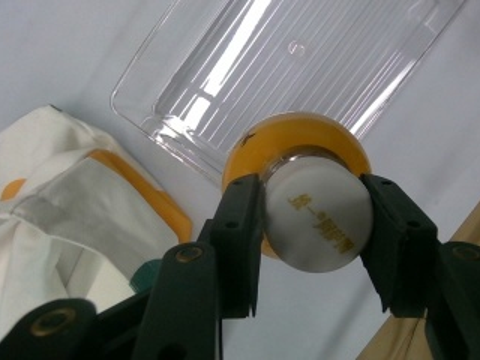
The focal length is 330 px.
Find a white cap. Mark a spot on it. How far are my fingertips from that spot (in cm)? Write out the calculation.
Where the fingertips would meet: at (306, 201), depth ≈ 11.4 cm
White cap: at (317, 197), depth ≈ 8.8 cm
Forward = object depth - fingertip depth = 8.8 - 11.4 = -2.6 cm
Right of the fingertips ≈ 0.1 cm
Down from the fingertips ≈ -0.3 cm
Total distance = √(forward² + right² + down²) = √((-2.6)² + 0.1² + (-0.3)²) = 2.6 cm
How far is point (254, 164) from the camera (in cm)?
11.9
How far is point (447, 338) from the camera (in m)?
0.066
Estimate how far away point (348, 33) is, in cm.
29.0
